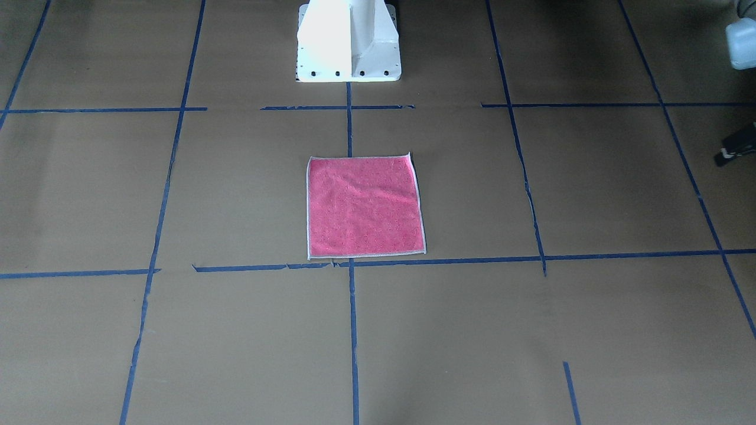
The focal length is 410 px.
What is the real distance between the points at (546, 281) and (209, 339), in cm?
67.2
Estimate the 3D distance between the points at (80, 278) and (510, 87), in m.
1.06
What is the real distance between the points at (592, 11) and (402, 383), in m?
1.16
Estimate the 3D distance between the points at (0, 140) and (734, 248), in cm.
163.8
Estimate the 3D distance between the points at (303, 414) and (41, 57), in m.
1.07
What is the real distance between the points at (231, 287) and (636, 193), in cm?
91.0
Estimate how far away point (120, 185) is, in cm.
88.4
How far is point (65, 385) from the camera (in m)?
0.72
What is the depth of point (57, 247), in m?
0.82
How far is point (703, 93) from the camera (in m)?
1.07
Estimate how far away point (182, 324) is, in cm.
77.3
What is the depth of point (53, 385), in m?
0.72
